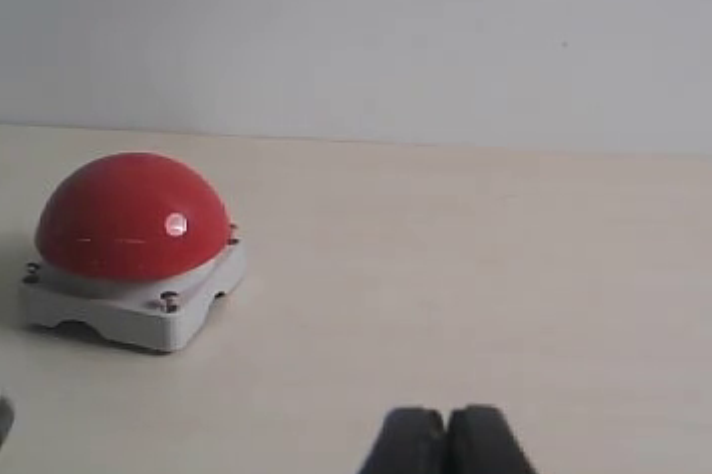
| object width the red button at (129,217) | 8.4cm |
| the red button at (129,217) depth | 45.6cm |
